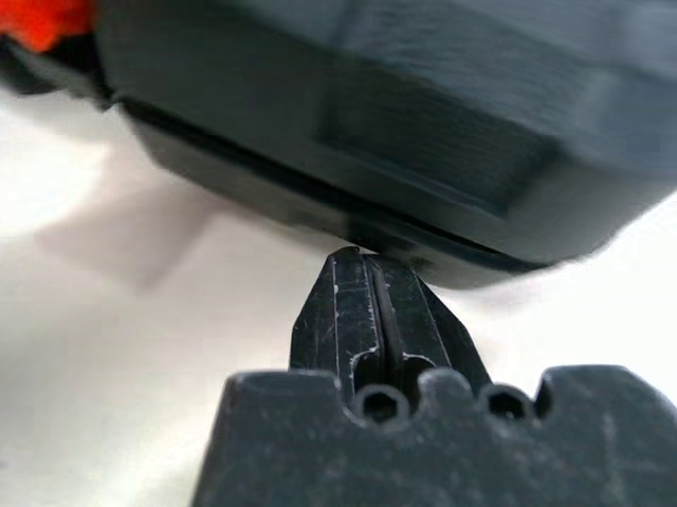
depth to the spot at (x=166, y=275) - 105 mm.
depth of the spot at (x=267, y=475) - 43 mm.
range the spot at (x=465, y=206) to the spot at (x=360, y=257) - 25 mm.
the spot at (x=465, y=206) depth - 68 mm.
